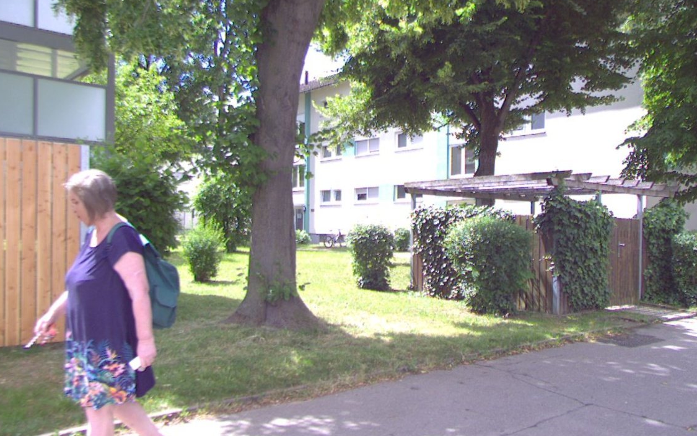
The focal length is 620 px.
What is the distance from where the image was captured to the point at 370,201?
34.3m

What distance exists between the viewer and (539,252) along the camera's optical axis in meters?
10.5

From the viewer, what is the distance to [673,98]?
18.2 m

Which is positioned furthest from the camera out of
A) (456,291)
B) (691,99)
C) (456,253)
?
(691,99)

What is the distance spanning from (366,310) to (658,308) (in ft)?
19.0

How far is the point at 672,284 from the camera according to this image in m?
12.6

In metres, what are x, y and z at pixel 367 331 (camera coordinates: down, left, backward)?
(1.34, -0.25, -7.52)

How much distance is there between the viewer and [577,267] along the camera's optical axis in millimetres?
10262

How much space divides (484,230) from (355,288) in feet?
13.0

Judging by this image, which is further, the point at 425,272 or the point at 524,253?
the point at 425,272

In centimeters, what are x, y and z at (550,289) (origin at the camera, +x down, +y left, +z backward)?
(117, -343, -1030)

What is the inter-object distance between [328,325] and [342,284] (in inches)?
238

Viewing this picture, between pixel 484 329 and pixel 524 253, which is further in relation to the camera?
pixel 524 253

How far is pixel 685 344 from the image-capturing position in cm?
785

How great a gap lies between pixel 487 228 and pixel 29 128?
7325 millimetres

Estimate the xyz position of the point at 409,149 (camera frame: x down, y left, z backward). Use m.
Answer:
(-3.40, -3.25, -32.04)

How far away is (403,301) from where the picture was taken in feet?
35.0

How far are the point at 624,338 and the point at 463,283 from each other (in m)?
2.62

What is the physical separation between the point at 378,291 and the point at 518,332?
4910 millimetres

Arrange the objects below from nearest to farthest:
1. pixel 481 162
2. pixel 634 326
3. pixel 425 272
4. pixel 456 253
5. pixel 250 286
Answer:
pixel 250 286
pixel 634 326
pixel 456 253
pixel 425 272
pixel 481 162

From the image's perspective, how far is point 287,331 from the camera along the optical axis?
7.02m

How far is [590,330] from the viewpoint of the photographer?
8.38m

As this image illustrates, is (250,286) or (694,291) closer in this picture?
(250,286)
